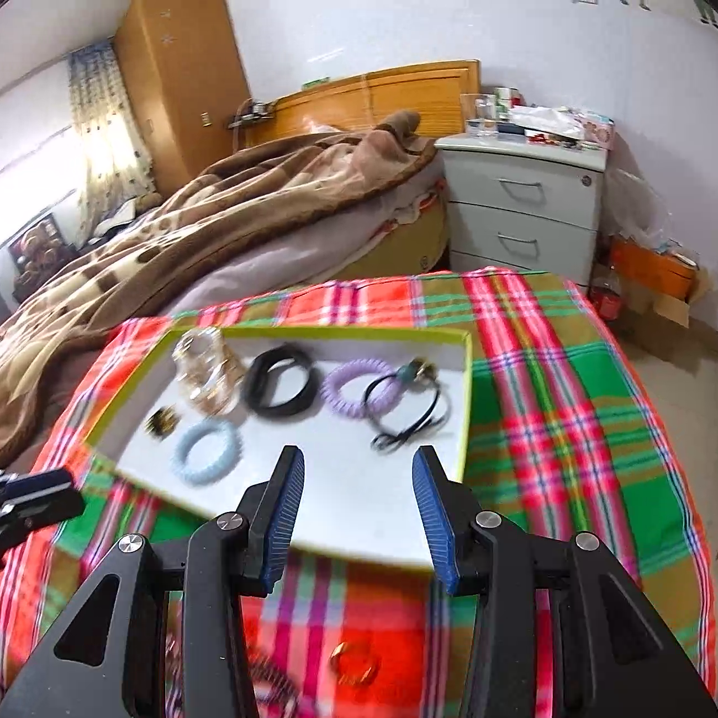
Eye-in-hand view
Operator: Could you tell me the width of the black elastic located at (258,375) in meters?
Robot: 0.056
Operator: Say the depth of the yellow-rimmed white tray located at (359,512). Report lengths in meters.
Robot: 0.175
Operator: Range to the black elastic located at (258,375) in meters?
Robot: 0.249
